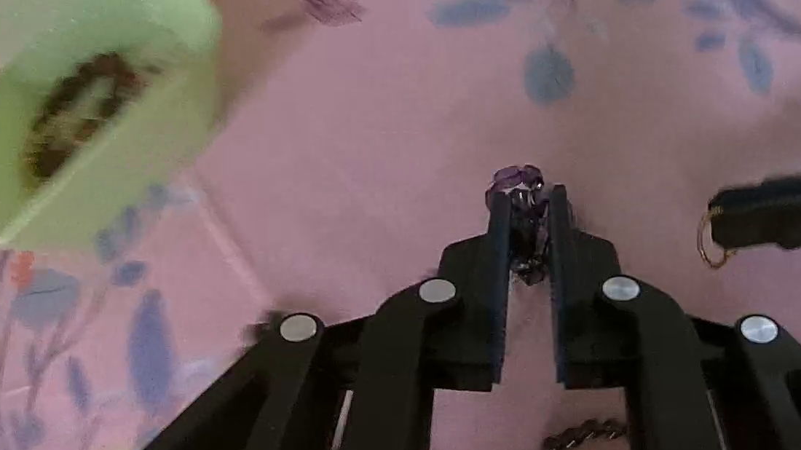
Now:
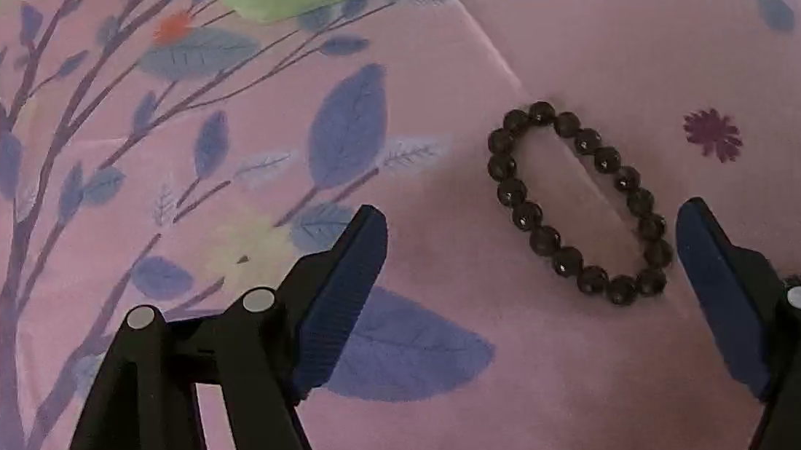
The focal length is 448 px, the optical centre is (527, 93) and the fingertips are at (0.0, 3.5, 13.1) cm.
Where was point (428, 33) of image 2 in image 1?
[181, 245]
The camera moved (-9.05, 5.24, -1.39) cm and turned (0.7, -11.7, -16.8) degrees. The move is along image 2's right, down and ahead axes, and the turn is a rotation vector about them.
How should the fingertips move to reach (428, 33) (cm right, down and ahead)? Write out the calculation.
In image 1: (181, 245)
Lens distortion: too large to triangulate
Estimated depth: about 18.9 cm
Right of the camera = (x - centre x) * depth / focal length = (428 - 527) * 18.9 / 448 = -4.2 cm
Down from the camera = (y - centre y) * depth / focal length = (33 - 93) * 18.9 / 448 = -2.5 cm
From the fingertips = (right, down, depth) - fingertips = (-4.2, -2.5, 18.9) - (0.0, 3.5, 13.1) = (-4.2, -6.0, 5.8) cm
Between the fingers? no
